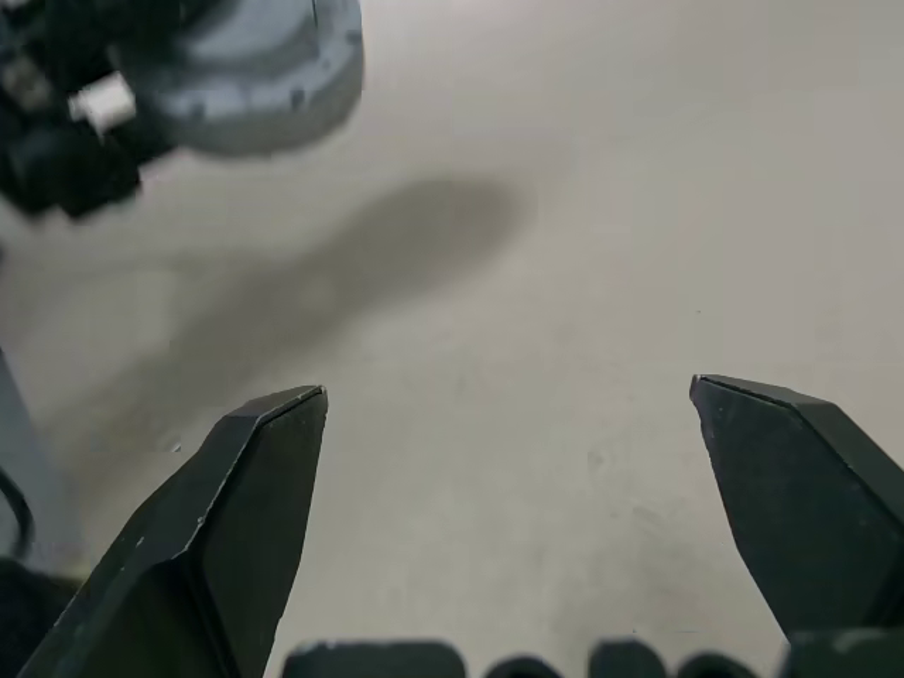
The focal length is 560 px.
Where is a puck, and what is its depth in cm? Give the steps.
Location: (262, 71)
Endpoints: (126, 78), (362, 78)
Size in pixels = 362 − 126 = 236 px
Physical size ≈ 8.0 cm
Distance = focal length × physical size / size in pixels = 560 × 8.0 / 236 = 19.0 cm
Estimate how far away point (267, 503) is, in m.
0.075
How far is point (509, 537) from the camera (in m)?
0.173
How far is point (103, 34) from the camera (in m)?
0.176
